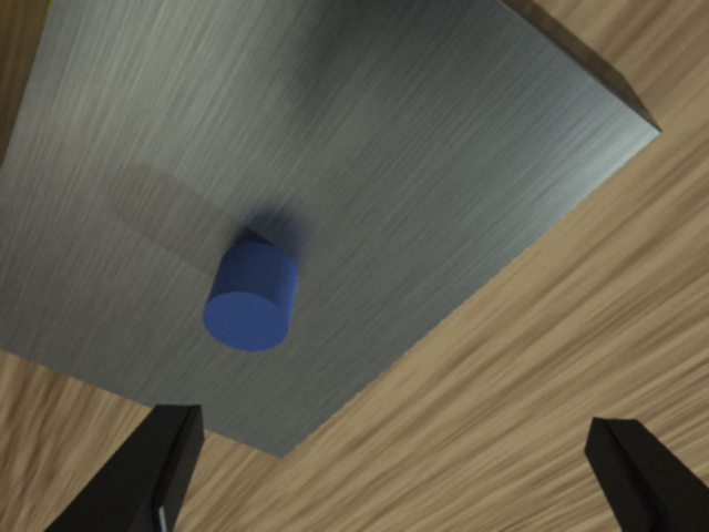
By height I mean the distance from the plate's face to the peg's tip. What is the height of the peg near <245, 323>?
0.021 meters

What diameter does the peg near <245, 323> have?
0.024 meters

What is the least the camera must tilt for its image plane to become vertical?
49 deg

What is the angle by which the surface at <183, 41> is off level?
0 deg

